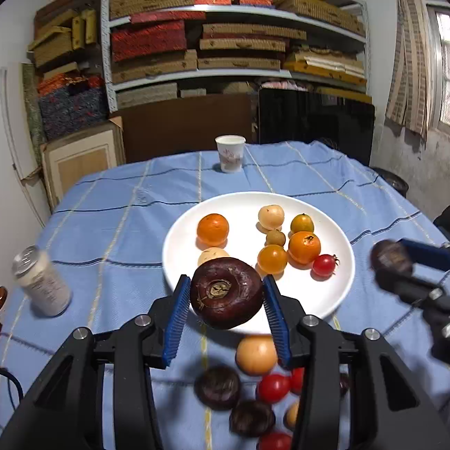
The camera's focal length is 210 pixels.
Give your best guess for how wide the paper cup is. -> 62 mm
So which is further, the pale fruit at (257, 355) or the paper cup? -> the paper cup
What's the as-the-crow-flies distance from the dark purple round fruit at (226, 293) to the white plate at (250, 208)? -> 273 mm
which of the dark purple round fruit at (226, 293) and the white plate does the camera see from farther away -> the white plate
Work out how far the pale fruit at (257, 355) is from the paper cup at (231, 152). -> 435 mm
